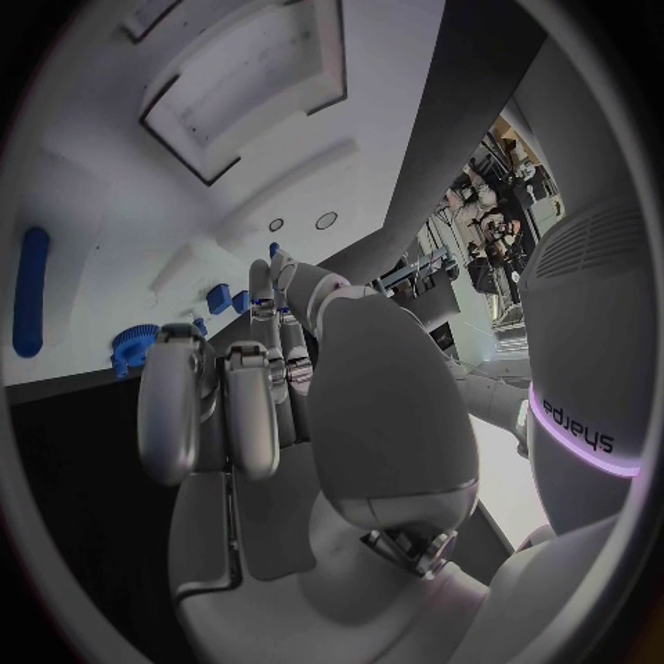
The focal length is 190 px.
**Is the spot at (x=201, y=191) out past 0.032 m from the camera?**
Yes.

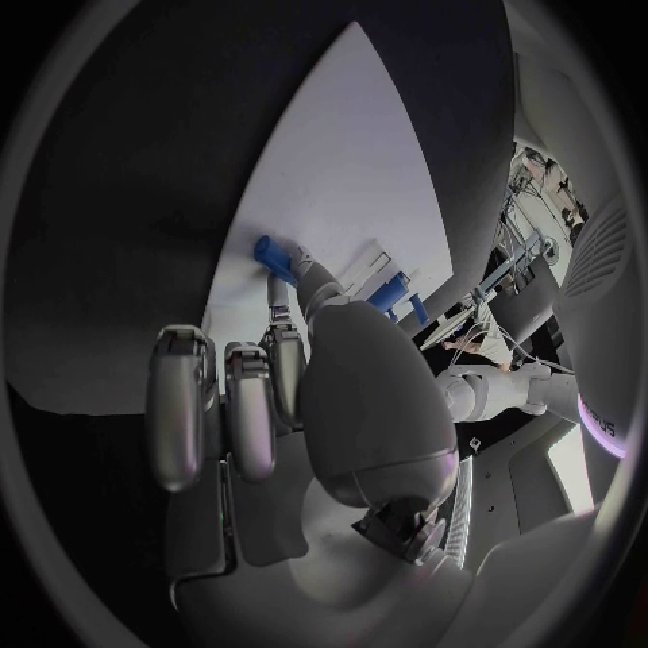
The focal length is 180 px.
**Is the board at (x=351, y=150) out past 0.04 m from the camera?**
Yes.

